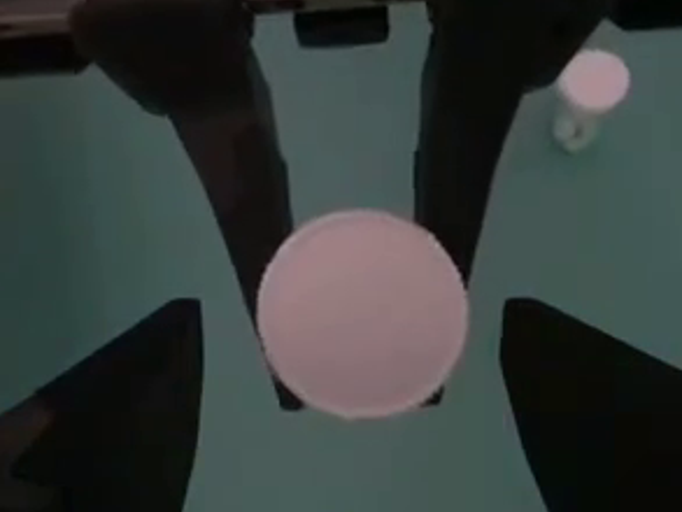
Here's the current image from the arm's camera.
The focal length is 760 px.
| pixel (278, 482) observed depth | 36 cm |
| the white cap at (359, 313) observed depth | 10 cm |
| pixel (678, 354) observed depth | 35 cm |
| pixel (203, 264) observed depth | 39 cm |
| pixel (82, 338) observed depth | 39 cm |
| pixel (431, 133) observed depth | 13 cm |
